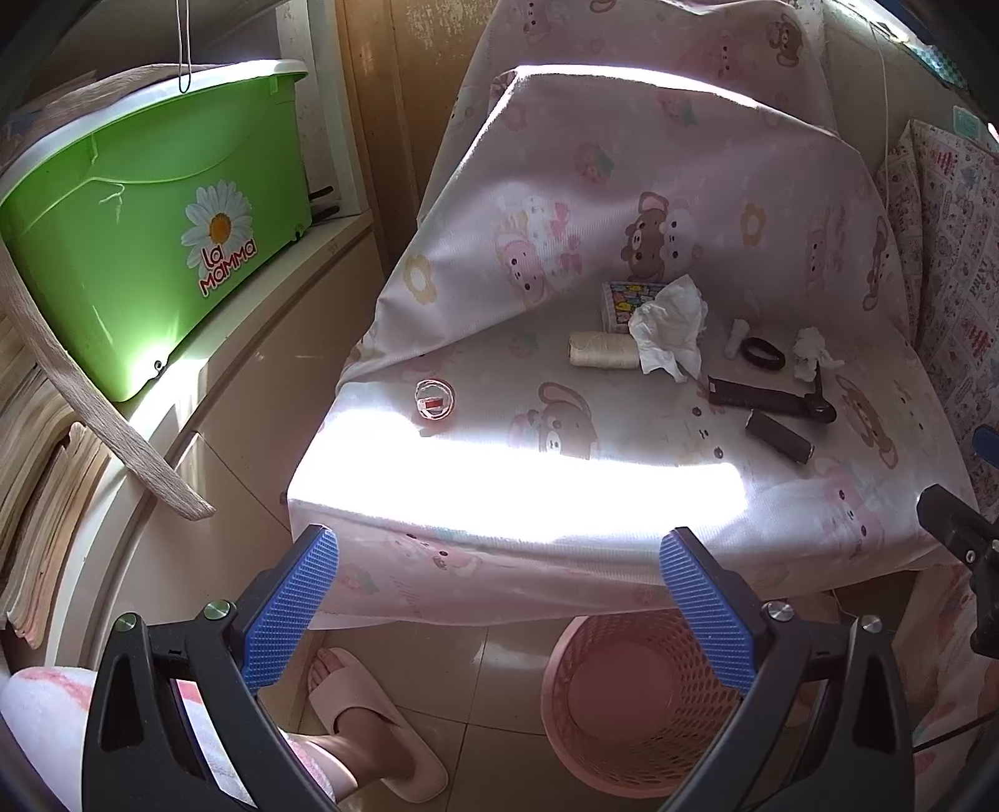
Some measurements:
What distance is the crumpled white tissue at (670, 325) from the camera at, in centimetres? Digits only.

23.2

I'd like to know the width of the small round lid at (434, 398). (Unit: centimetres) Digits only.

2.6

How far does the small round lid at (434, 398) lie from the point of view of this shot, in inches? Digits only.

9.2

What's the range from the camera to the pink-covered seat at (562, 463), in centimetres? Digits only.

20.7

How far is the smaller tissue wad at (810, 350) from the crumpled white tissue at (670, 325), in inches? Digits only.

5.8

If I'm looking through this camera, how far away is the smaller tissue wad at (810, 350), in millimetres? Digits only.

237

